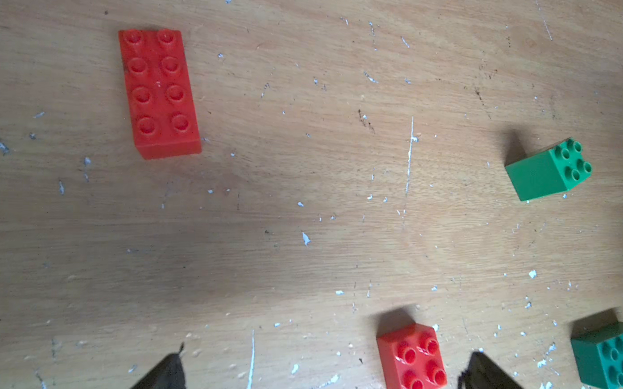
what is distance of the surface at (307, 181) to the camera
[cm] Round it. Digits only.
20
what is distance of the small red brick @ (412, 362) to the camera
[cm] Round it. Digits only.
17
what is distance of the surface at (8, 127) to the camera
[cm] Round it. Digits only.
16
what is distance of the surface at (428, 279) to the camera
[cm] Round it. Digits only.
21
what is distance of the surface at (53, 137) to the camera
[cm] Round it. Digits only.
16
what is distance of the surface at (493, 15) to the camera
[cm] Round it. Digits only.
29
